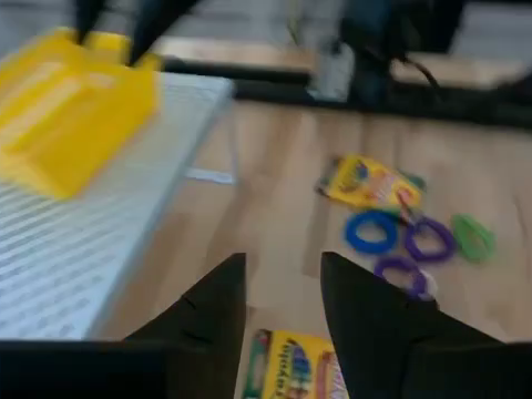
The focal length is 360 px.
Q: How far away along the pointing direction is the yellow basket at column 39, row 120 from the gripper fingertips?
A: Close to 19.7 centimetres.
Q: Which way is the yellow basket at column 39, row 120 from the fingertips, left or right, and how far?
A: Maybe 18.4 centimetres left.
